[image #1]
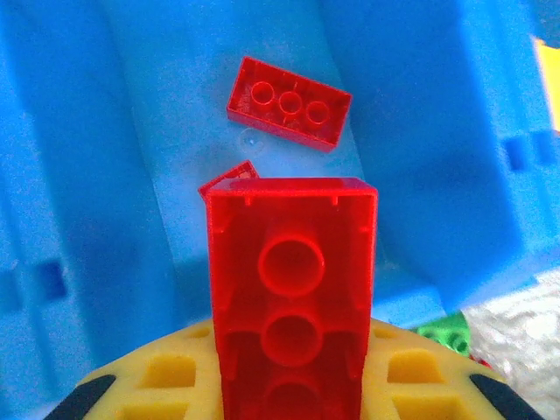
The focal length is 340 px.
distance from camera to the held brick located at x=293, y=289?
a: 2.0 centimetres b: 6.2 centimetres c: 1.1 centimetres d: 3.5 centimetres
b
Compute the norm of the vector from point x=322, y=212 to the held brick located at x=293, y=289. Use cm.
1.5 centimetres
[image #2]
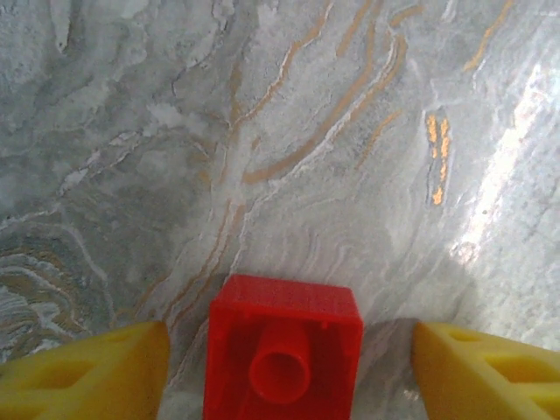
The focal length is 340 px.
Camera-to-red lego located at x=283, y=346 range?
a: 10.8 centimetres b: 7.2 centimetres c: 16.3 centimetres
b
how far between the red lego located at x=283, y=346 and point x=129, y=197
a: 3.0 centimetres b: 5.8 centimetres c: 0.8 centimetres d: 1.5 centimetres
b
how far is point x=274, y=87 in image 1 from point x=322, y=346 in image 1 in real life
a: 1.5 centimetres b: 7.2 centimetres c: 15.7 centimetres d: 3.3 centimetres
c
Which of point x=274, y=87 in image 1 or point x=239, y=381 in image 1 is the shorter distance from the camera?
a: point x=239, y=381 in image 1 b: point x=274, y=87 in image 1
a
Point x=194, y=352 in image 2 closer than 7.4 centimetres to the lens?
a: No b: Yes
a
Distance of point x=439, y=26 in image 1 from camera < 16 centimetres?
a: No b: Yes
b
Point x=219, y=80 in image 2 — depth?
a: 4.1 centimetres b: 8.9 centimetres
b
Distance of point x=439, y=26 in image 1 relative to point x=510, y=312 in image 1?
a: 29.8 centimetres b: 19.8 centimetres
b
